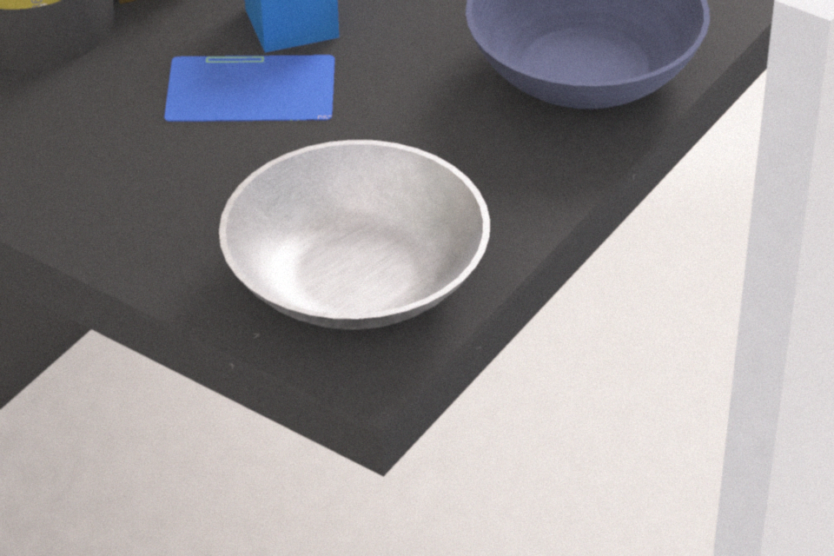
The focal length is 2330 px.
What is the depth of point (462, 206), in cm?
110.5
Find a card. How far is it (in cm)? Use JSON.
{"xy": [250, 89], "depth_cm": 121.2}
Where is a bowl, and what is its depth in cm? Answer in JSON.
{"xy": [354, 233], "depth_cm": 112.2}
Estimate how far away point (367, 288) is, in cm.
109.3
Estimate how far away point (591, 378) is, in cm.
233.3
